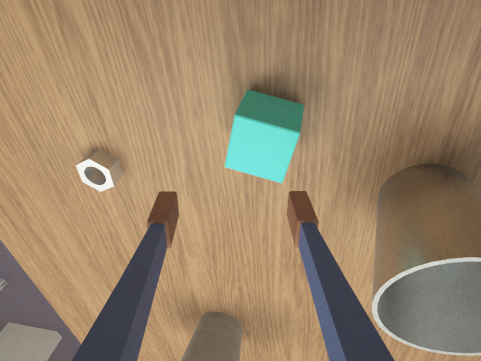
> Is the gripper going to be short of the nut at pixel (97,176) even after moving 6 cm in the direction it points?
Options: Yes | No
Yes
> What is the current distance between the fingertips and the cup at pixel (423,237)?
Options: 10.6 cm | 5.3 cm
10.6 cm
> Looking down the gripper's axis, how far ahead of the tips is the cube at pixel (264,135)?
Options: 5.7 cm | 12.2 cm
5.7 cm
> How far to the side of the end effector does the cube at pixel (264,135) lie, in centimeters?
right by 1.9 cm
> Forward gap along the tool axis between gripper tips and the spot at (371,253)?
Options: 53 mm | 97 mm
97 mm
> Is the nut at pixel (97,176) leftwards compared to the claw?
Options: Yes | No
Yes
